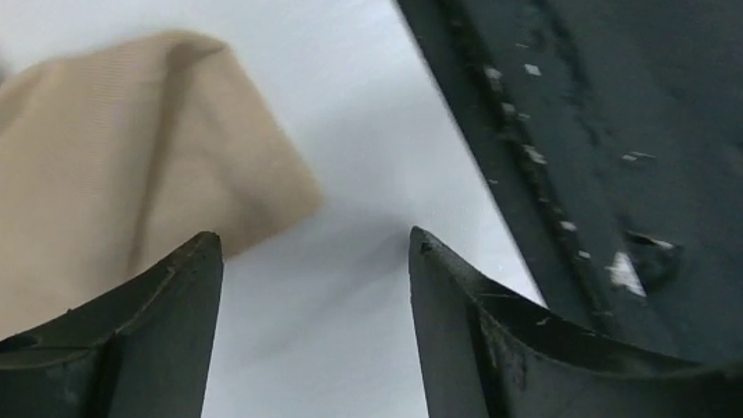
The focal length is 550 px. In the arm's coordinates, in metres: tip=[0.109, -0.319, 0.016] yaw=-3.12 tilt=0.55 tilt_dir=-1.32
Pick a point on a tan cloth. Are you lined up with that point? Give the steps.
Tan cloth: at (10, 209)
Going straight down, the gripper lands at: (315, 237)
Error right in the image ≈ -0.084 m
Error up in the image ≈ 0.011 m
Image right, in the arm's axes = (cos(yaw), sin(yaw)) = (cos(-3.12), sin(-3.12)) = (-1.000, -0.022)
Image up, in the arm's axes = (-sin(yaw), cos(yaw)) = (0.022, -1.000)
Move = error right × image right + error up × image up = -0.084 × (-1.000, -0.022) + 0.011 × (0.022, -1.000) = (0.084, -0.009) m
Target = tip + move = (0.109, -0.319) + (0.084, -0.009) = (0.193, -0.328) m
Length of the move = √(0.084² + (-0.009)²) = 0.084 m
Lined up (within 0.02 m)? 0.084 ≥ 0.02, so no
